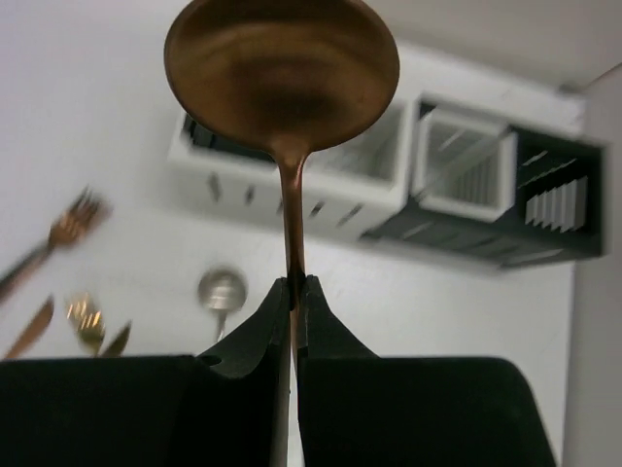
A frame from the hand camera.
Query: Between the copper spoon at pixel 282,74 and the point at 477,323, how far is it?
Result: 40.2cm
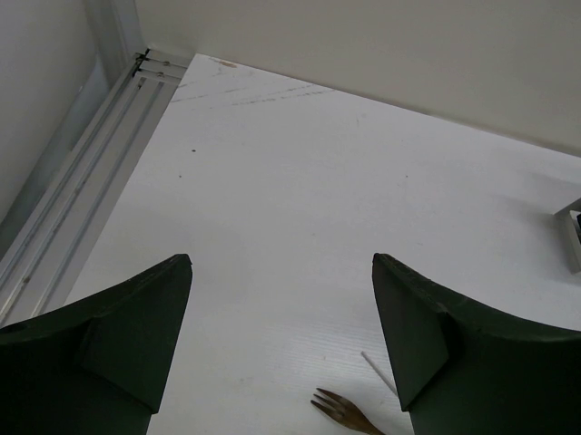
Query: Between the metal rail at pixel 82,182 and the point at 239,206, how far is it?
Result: 20.7cm
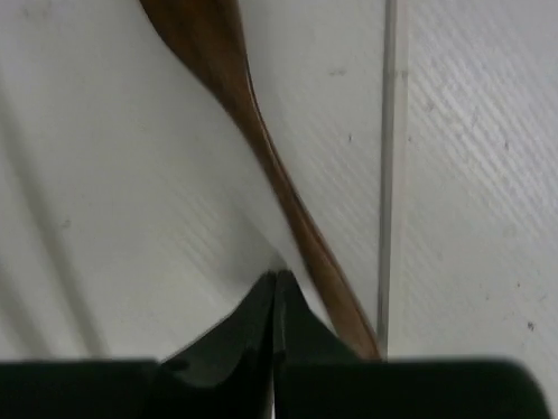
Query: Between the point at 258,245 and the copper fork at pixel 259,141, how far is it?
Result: 3.5cm
